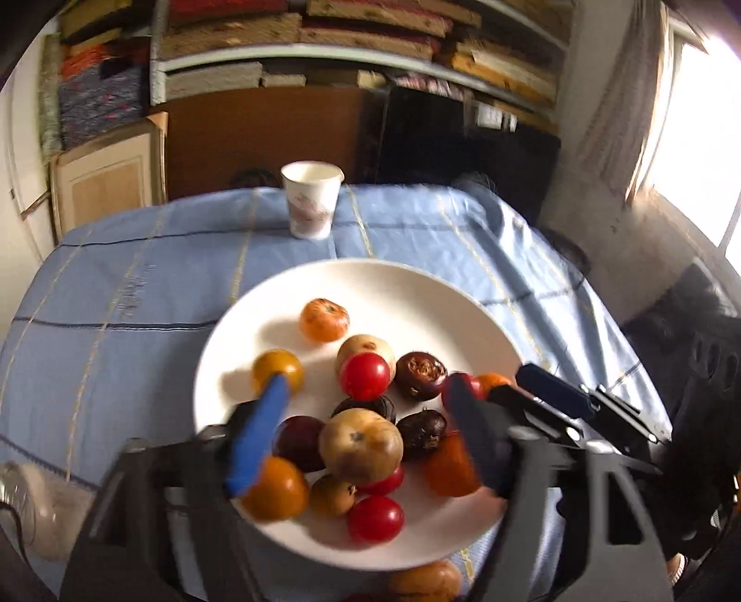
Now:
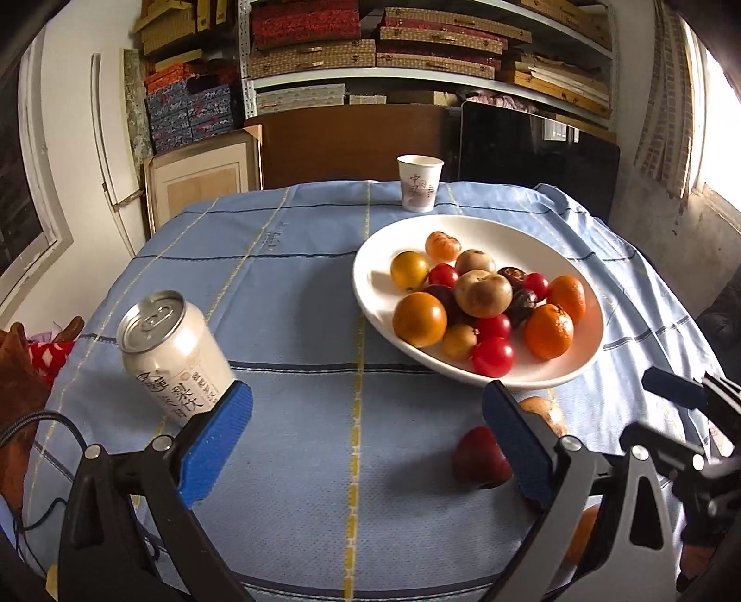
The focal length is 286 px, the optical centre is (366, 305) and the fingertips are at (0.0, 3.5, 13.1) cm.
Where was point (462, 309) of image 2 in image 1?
[331, 470]
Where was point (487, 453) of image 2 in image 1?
out of view
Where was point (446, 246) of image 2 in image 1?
[326, 327]
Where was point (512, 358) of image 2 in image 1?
[401, 520]
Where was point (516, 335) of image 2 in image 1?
[414, 469]
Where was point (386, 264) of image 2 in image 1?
[250, 350]
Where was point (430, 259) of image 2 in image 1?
[306, 343]
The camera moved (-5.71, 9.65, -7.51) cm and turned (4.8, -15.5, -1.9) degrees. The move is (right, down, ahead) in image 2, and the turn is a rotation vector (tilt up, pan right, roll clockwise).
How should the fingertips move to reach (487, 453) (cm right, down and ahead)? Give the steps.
Match in image 1: out of view, so can't triangulate
Depth by eye ≈ 12.9 cm
Right of the camera ≈ 6.6 cm
Down from the camera ≈ 8.0 cm
From the fingertips = (right, down, depth) − fingertips = (6.6, 8.0, 12.9) − (0.0, 3.5, 13.1) = (6.6, 4.5, -0.2) cm
Between the fingers? no
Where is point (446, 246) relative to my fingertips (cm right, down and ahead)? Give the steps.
Match in image 1: (326, 327)
Lens distortion: small
Without the rotation = (326, 327) rotated by (-4.8, 15.5, 1.9) degrees = (403, 351)
Disparity in y = 351 − 246 = 105 px
Pixels from centre = 351 − 305 = 46 px
Depth = (focal length × move down − pixels from centre × move ahead) ÷ disparity = (286 × 9.65 − 46 × (-7.51)) ÷ 105 = (2759.9 − (-345.46)) ÷ 105 = 3105.36 ÷ 105 = 29.6 cm
Right of the camera ≈ 8.6 cm
Down from the camera ≈ -6.3 cm
From the fingertips = (right, down, depth) − fingertips = (8.6, -6.3, 29.6) − (0.0, 3.5, 13.1) = (8.6, -9.8, 16.5) cm
Between the fingers? no
